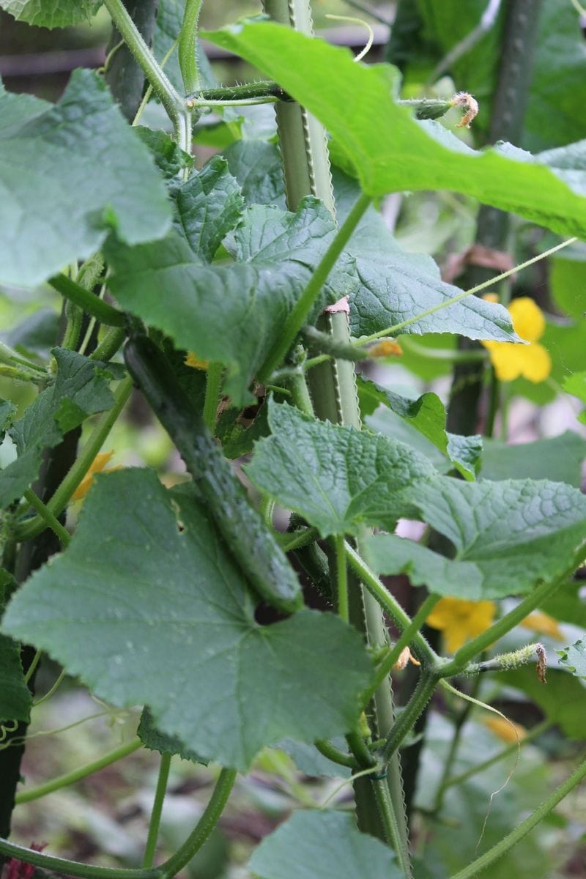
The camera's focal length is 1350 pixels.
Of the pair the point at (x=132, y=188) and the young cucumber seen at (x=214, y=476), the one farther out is the young cucumber seen at (x=214, y=476).
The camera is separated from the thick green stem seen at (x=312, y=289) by 80.8 cm.
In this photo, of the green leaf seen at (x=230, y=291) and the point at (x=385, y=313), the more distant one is the point at (x=385, y=313).
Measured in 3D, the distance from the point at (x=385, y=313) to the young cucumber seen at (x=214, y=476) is 25.6 cm.
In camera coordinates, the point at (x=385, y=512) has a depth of 81.4 cm.
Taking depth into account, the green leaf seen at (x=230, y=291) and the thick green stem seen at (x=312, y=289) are 5.3 cm apart.
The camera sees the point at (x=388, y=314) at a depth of 101.1 cm.
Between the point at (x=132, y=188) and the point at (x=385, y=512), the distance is 24.9 cm.
